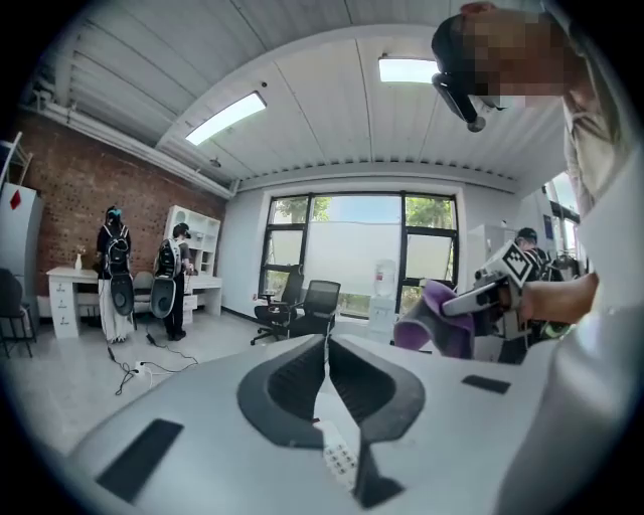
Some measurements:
What's the depth of pixel (243, 239) in this frame? A rough figure will do.
=> 2.9 m.
distance camera pixel (348, 297)
A rough figure will do.
=> 2.5 m.
Could you estimate how far pixel (384, 149) is from the camera? A rough figure will do.
=> 1.8 m.
Let me know the depth of pixel (387, 179). A rough figure will do.
=> 2.1 m.
